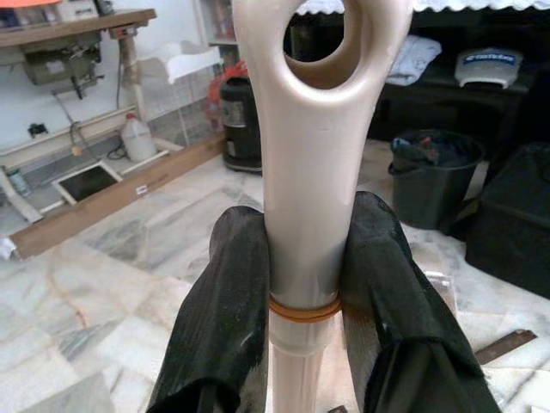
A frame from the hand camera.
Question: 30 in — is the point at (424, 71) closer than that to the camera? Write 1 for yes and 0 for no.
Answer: 0

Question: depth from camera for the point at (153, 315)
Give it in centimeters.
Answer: It's 103 cm away.

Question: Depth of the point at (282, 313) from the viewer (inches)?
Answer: It's roughly 4 in from the lens.

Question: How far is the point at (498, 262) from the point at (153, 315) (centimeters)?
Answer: I'd say 101 cm.

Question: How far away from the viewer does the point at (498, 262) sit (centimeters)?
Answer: The depth is 100 cm.

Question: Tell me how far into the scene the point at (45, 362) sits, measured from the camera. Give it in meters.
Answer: About 0.94 m.

